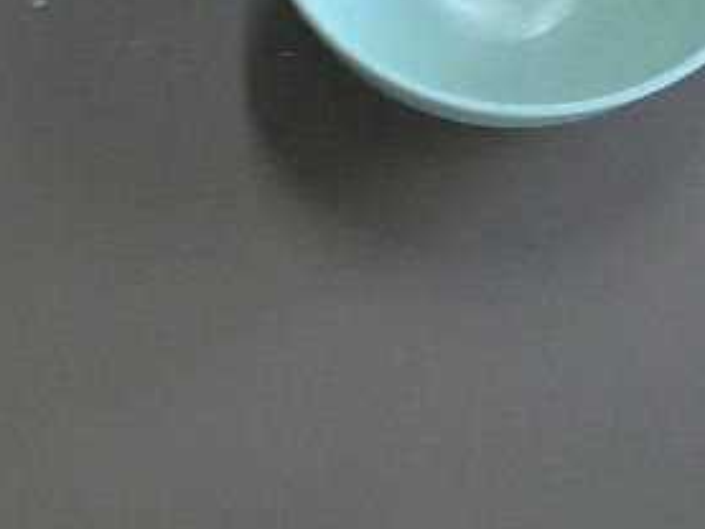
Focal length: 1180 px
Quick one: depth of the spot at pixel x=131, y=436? roughly 33.2 cm
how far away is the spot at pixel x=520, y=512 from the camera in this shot roughly 32.8 cm
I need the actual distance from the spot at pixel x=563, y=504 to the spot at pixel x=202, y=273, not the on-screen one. roughly 12.0 cm
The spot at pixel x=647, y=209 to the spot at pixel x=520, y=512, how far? roughly 9.2 cm
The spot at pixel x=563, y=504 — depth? roughly 32.9 cm
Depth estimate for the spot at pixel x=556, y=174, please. roughly 34.7 cm
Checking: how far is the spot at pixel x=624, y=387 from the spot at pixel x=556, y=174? roughly 6.3 cm
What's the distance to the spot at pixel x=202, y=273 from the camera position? roughly 34.1 cm
